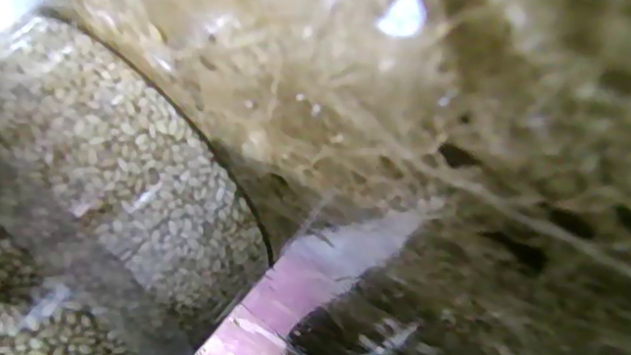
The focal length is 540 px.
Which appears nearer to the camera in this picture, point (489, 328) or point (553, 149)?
point (553, 149)

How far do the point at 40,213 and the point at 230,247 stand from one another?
3.5cm

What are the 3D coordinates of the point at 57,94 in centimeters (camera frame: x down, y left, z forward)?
(-1.4, 4.5, 8.8)

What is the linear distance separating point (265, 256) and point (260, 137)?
3.4 cm

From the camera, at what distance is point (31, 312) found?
0.08 metres

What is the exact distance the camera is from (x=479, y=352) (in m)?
0.09

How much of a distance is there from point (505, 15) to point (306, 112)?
31mm

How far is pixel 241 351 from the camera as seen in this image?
205 millimetres

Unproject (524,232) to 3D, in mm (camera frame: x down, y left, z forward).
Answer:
(7, -23, 65)

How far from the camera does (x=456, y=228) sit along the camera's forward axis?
0.235ft

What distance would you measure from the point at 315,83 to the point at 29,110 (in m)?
0.05

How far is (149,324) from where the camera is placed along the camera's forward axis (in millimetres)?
90

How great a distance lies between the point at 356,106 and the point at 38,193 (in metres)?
0.05

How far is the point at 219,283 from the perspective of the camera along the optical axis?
10.1 cm

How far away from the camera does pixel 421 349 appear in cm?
10.3

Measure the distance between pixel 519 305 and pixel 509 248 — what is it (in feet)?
0.04

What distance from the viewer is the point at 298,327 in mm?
139

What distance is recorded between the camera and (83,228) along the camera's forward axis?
0.08 metres

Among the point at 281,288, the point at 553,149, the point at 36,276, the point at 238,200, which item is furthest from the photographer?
the point at 281,288

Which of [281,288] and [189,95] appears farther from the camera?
[281,288]

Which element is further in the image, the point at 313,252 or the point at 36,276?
the point at 313,252

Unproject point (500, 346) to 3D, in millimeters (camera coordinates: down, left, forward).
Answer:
(26, -28, 85)

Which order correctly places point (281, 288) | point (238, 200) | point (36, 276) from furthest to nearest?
point (281, 288), point (238, 200), point (36, 276)
